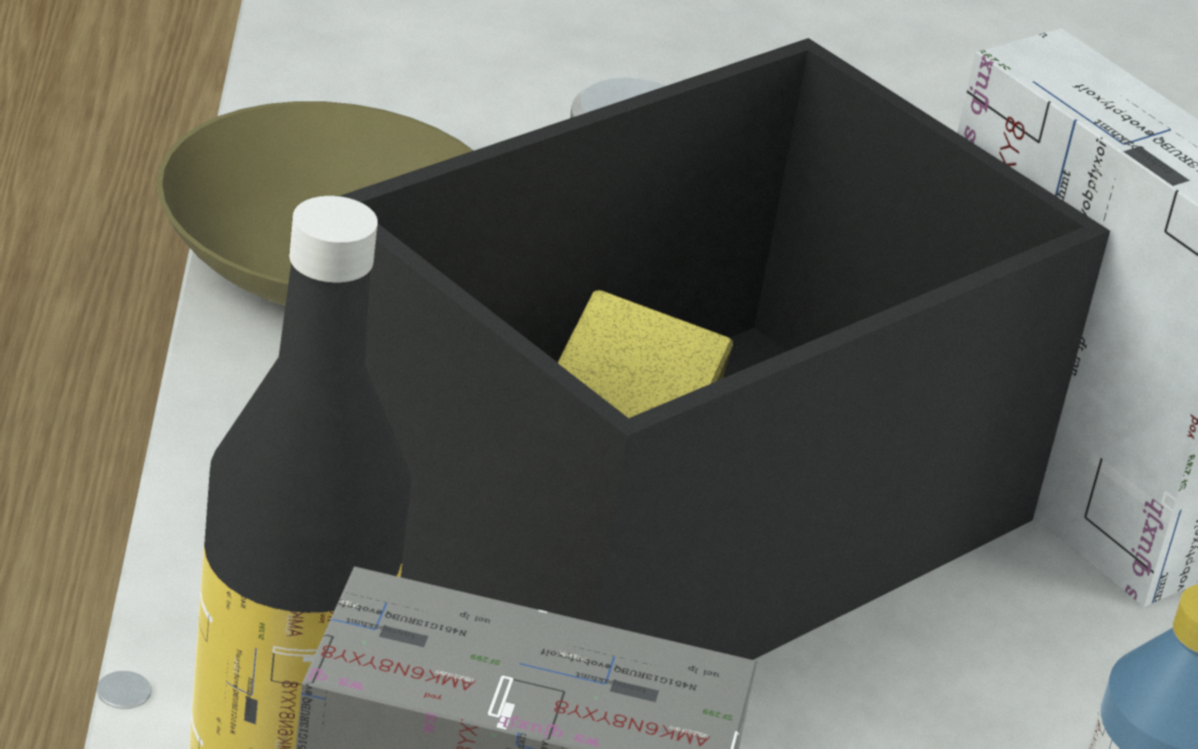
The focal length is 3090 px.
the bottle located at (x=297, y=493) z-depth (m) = 1.13
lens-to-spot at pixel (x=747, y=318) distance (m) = 1.61
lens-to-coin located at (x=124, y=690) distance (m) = 1.33
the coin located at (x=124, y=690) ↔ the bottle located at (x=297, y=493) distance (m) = 0.24
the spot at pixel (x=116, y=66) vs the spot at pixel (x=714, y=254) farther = spot at pixel (x=116, y=66)
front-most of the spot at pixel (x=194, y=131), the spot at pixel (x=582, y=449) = spot at pixel (x=582, y=449)
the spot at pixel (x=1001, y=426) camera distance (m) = 1.44
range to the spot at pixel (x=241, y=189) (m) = 1.64
